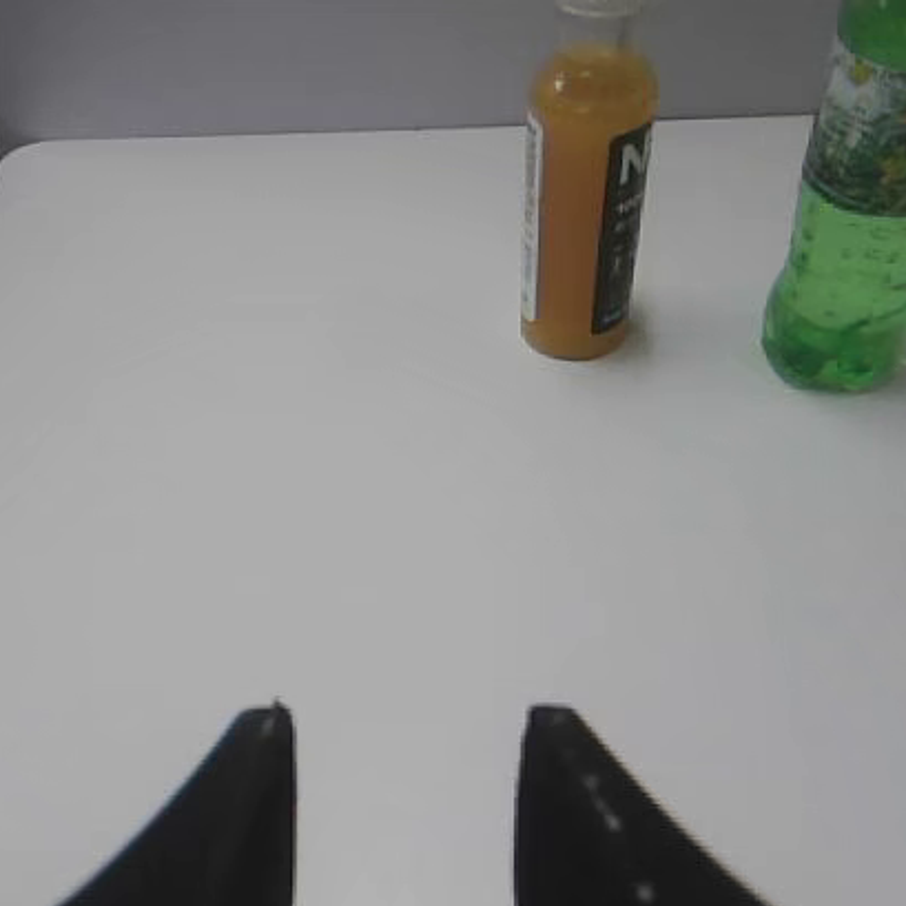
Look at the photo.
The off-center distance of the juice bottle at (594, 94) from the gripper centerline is 7.6 centimeters to the right.
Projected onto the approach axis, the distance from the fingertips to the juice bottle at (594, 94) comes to 34.3 centimeters.
